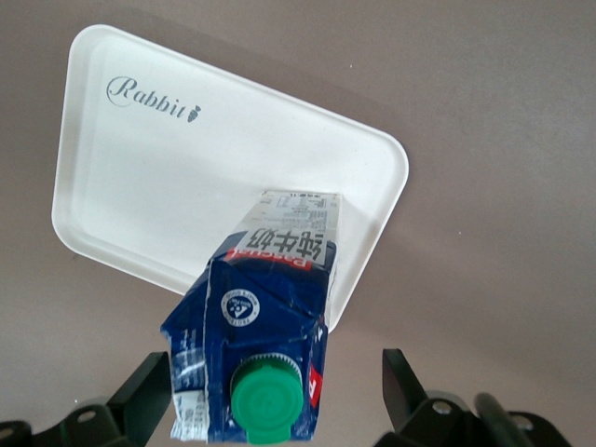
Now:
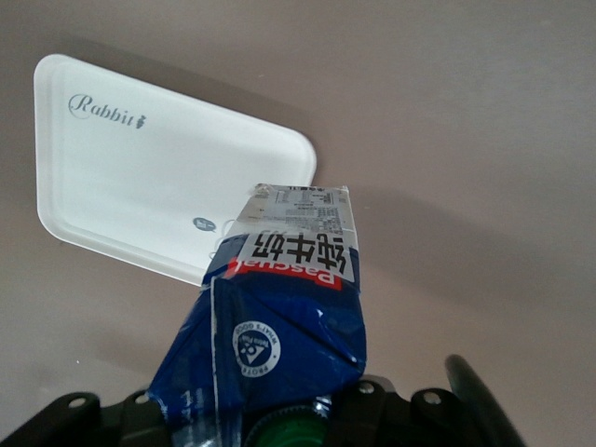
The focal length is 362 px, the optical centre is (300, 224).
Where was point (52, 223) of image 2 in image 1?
[67, 232]
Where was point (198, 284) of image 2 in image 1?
hidden
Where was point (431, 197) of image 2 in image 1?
[543, 225]
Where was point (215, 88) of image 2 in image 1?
[292, 78]
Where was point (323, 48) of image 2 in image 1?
[434, 36]
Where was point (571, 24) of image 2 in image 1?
out of view
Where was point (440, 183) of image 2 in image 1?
[557, 209]
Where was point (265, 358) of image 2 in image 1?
moved
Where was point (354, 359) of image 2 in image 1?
on the gripper
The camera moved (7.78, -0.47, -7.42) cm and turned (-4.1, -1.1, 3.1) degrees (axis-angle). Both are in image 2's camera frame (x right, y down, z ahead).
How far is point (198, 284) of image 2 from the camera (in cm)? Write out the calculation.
In image 1: hidden, so can't triangulate
Depth ≈ 45.4 cm
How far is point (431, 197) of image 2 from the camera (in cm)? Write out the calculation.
In image 1: (543, 225)
Lens distortion: small
Corrected for the turn = (543, 225) rotated by (4.1, 1.1, -3.1) degrees = (553, 185)
Disparity in x = 553 - 431 = 122 px
Pixels from centre = 553 - 300 = 253 px
Depth = (focal length × move right - pixels from centre × move ahead) / disparity = (362 × 7.78 - 253 × (-7.42)) / 122 = (2816.36 - (-1877.26)) / 122 = 4693.62 / 122 = 38.5 cm
